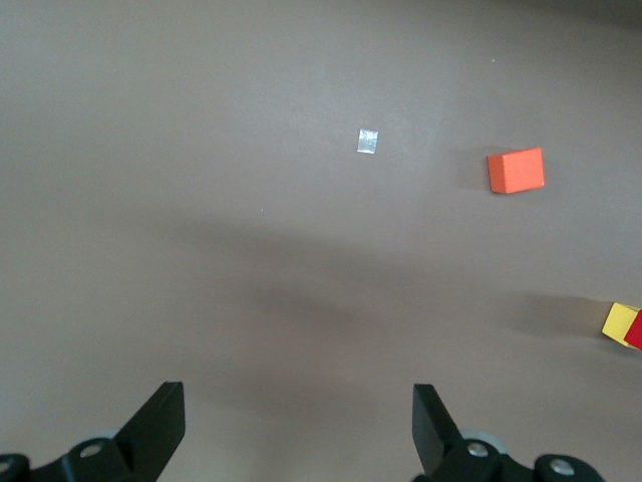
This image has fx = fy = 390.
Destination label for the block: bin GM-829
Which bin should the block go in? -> Bin GM-829
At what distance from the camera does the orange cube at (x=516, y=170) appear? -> 48.5cm
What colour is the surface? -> The surface is grey.
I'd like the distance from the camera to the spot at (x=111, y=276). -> 56.6cm
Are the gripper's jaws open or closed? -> Open
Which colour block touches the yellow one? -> Red
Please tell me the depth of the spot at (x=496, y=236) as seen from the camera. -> 55.0cm
